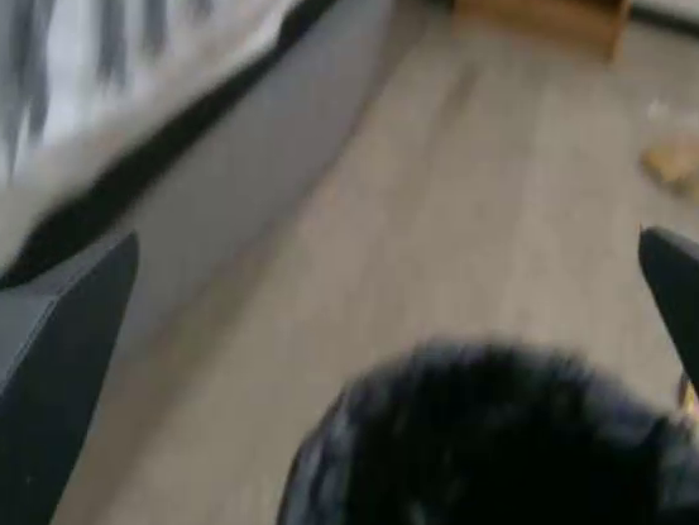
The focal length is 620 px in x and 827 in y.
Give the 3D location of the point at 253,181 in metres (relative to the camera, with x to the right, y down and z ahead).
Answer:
(-0.129, -0.081, 0.822)

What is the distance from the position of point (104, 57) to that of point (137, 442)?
354 mm

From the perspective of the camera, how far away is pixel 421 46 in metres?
1.429

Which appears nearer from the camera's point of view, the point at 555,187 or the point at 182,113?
the point at 182,113

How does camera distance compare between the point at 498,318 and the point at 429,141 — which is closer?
the point at 498,318

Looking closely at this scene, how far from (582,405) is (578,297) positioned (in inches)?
22.06

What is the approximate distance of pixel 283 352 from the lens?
75.2 cm

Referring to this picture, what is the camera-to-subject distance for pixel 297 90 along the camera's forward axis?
86.2 centimetres

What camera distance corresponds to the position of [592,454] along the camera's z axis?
1.224 ft

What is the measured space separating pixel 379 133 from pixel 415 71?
0.250m

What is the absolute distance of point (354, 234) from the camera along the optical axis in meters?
0.927

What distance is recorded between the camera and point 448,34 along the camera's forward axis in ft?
4.913

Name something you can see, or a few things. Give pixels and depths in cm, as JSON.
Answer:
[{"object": "bin", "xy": [508, 510], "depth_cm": 39.7}]

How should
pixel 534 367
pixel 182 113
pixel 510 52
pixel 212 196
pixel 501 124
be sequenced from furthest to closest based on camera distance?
pixel 510 52, pixel 501 124, pixel 212 196, pixel 182 113, pixel 534 367

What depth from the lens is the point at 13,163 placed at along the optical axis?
1.110 ft

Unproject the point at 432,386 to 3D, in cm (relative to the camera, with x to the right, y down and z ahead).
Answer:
(4.9, 5.5, 37.2)

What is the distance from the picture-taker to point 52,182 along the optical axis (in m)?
0.388

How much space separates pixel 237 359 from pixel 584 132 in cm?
84.7
